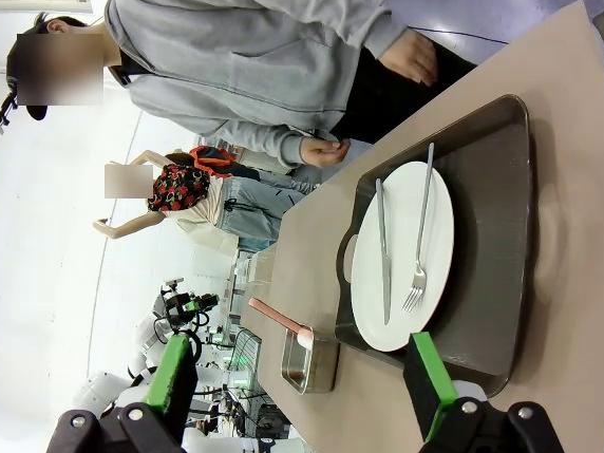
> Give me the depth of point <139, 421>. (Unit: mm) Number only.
95
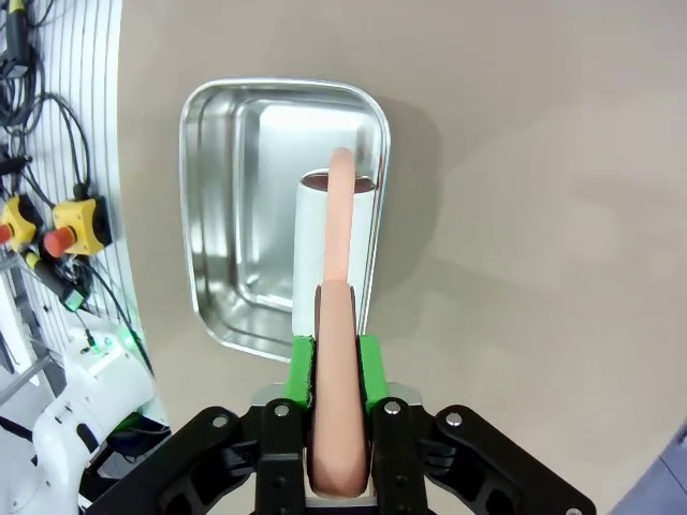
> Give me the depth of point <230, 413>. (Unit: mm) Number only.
108
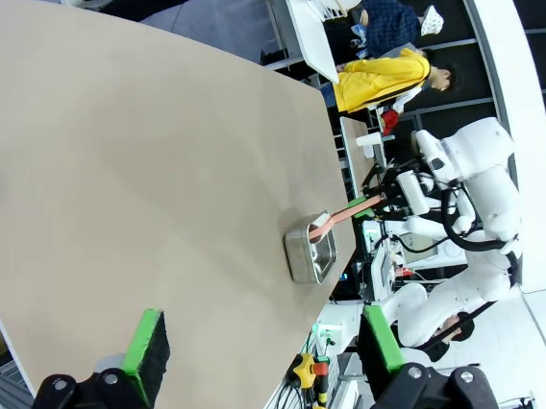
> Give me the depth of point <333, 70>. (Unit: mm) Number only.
1615
